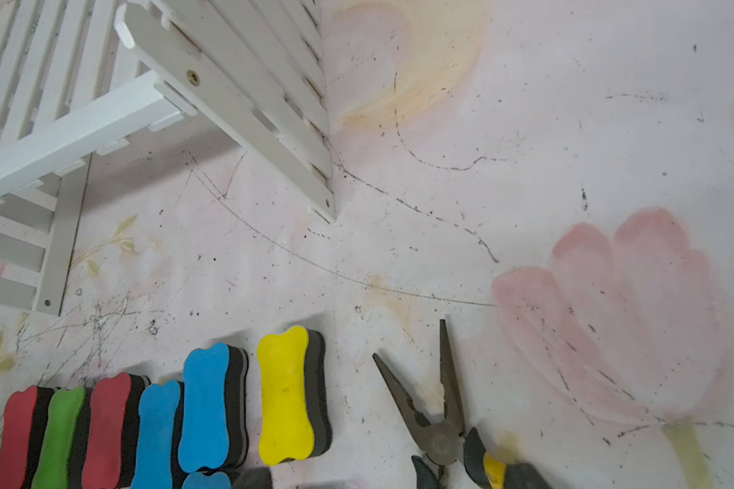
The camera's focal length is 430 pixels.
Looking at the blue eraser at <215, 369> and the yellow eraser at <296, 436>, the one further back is the blue eraser.
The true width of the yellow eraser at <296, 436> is four centimetres.
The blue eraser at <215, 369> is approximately four centimetres in width.
